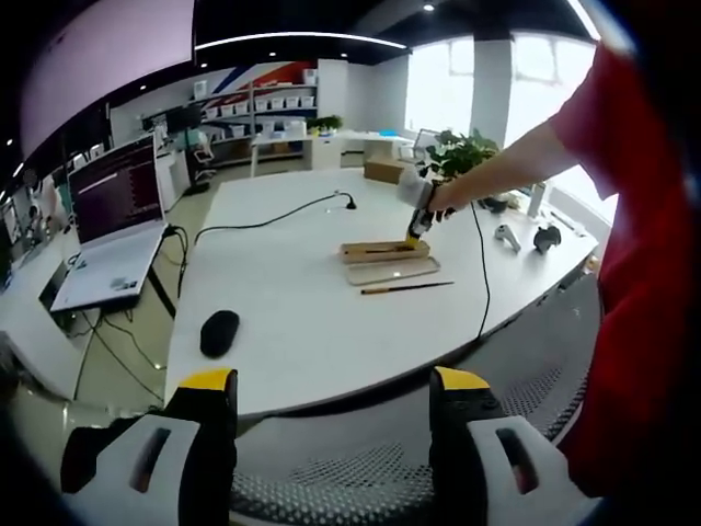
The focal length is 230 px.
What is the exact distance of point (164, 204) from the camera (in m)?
2.708

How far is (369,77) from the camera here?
4.411 metres

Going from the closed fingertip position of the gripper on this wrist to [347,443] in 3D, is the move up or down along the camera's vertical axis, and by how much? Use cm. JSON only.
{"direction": "down", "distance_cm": 19.0}

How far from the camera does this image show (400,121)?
412.8cm

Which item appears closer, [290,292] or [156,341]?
[290,292]

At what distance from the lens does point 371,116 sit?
16.645 feet

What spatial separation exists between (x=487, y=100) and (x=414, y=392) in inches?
128.09

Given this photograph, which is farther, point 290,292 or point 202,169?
point 202,169

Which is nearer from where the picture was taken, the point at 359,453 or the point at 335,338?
the point at 359,453

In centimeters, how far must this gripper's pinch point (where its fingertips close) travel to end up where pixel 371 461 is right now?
22.9

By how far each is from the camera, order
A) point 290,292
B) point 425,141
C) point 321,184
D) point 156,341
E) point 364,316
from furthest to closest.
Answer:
point 425,141 > point 156,341 > point 321,184 > point 290,292 > point 364,316

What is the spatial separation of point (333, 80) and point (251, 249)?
19.014 feet

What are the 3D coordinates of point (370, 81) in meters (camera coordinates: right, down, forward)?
(0.689, -4.622, 4.482)

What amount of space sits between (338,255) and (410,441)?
17.50 inches

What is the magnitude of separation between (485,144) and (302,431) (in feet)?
4.067

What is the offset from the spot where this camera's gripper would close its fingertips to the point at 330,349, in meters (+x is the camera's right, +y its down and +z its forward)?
(-0.020, 0.090, 0.245)

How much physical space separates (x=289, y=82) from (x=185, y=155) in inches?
121.57

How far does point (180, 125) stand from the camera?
9.187 ft

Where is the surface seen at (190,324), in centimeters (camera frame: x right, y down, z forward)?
(-30.8, 12.1, 38.0)

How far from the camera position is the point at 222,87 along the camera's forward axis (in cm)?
396.6

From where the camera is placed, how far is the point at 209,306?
425mm

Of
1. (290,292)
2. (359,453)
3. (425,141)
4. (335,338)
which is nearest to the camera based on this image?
(359,453)

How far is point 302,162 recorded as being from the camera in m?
4.399

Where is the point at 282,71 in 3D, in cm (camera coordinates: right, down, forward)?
(-153.8, -482.4, 414.5)

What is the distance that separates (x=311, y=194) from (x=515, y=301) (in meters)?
0.832

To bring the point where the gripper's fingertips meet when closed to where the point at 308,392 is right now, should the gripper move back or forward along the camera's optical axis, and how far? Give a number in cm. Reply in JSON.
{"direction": "forward", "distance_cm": 17.9}

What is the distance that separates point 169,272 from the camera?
5.923ft
